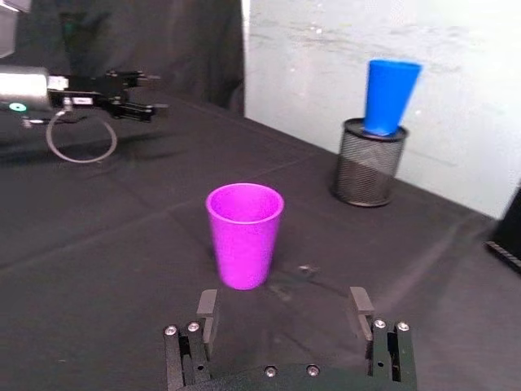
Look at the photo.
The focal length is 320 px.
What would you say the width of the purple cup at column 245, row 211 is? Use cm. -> 5 cm.
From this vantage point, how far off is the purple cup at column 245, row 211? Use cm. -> 31 cm.
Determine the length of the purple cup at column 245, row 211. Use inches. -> 4 in.
